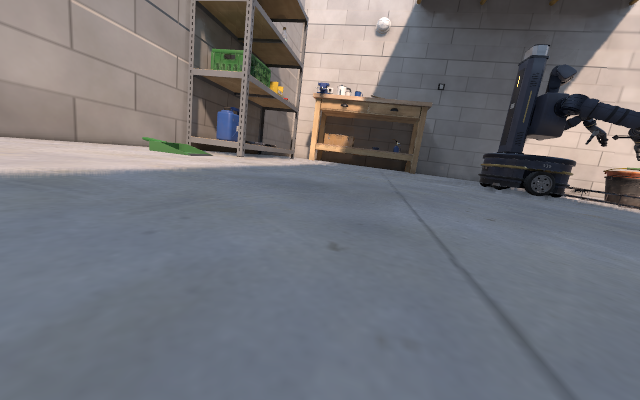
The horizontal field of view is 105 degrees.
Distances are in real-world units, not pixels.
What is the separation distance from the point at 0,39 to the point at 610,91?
5.355 meters

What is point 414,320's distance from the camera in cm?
13.5

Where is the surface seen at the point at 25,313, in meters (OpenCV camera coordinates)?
(-0.126, 0.048, 0.106)

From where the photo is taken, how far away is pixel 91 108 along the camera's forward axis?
1196mm

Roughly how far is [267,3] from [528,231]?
298.2 cm

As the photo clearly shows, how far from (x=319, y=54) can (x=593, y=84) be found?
3.616 metres

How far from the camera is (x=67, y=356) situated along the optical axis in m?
0.089

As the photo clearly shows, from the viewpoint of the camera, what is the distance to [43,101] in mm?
1022

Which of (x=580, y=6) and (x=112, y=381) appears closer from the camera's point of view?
(x=112, y=381)

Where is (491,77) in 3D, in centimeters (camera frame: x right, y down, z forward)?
(232.7, -166.2, 335.7)

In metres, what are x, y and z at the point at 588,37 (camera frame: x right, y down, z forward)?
(3.347, -2.026, 3.084)

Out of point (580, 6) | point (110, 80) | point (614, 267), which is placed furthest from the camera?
point (580, 6)

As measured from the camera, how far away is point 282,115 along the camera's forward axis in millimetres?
3541

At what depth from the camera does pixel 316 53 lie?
12.396 feet

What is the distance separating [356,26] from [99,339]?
14.449 feet

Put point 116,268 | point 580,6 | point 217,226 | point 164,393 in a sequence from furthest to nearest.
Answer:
1. point 580,6
2. point 217,226
3. point 116,268
4. point 164,393

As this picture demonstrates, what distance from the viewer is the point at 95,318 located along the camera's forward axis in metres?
0.108

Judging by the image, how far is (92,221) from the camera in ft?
0.712

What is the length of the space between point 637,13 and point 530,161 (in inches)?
133.84

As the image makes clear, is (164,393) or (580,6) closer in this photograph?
(164,393)

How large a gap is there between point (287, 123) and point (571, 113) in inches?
122.54

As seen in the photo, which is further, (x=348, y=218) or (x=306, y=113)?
(x=306, y=113)

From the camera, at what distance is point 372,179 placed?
3.938 feet
